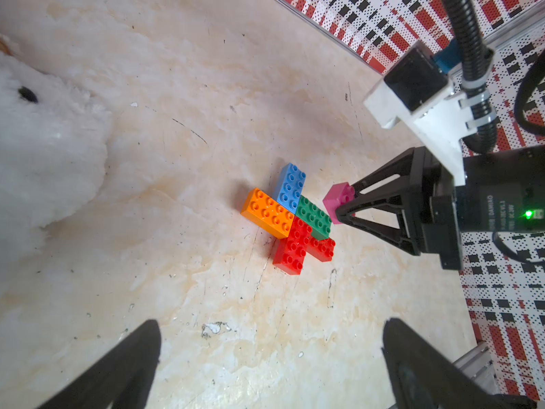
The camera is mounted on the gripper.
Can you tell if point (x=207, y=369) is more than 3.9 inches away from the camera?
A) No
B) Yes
B
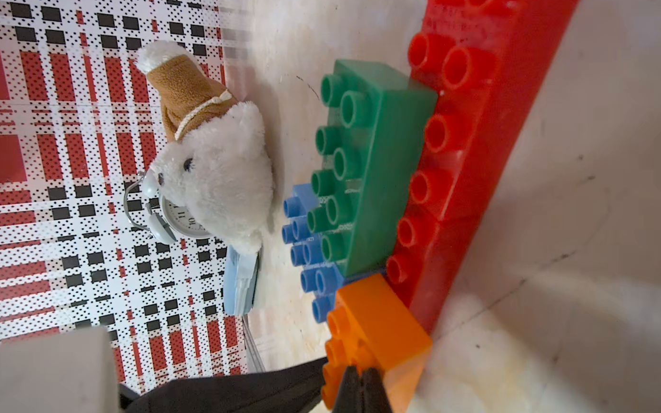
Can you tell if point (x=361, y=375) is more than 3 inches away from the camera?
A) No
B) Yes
B
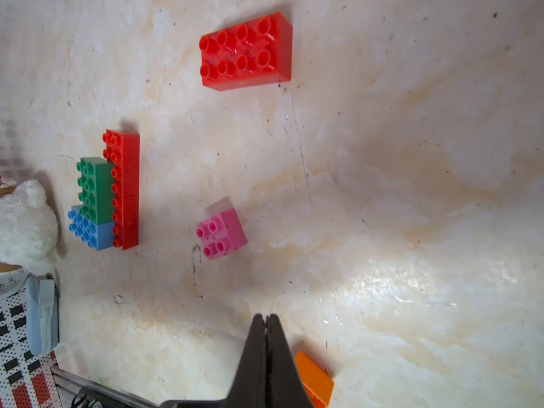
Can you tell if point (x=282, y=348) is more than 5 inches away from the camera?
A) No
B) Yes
A
